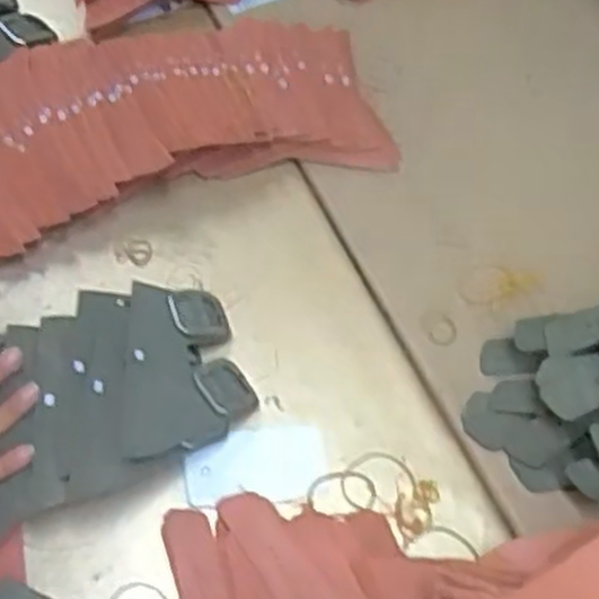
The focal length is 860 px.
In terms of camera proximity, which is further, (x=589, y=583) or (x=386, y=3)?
(x=386, y=3)

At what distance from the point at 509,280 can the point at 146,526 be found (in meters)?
0.352

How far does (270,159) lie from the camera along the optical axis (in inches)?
29.90

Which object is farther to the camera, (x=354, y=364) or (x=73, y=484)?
(x=354, y=364)

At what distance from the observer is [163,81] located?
73.5cm

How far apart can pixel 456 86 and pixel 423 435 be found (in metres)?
0.349

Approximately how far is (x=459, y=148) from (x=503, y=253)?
0.374ft

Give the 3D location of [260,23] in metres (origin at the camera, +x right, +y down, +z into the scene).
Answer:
(-0.040, -0.278, 0.833)

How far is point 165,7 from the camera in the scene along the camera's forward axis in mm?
841

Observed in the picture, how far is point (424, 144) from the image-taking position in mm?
791

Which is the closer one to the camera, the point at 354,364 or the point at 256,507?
the point at 256,507

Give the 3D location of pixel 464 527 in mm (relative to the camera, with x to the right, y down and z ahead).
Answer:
(117, 160, 639)

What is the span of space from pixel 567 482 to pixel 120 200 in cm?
41.8

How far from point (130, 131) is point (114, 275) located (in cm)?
12.1

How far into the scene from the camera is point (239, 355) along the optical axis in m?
0.681

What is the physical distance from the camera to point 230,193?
75.9 centimetres

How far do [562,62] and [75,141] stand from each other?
485mm

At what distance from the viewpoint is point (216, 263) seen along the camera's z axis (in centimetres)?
73.0

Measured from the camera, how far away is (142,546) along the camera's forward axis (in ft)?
2.014

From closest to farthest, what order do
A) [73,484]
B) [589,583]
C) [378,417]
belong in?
[589,583] < [73,484] < [378,417]

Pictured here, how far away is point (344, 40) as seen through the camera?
2.768ft

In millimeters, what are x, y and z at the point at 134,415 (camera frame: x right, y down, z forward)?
(-113, 78, 600)

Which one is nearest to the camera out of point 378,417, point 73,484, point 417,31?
point 73,484
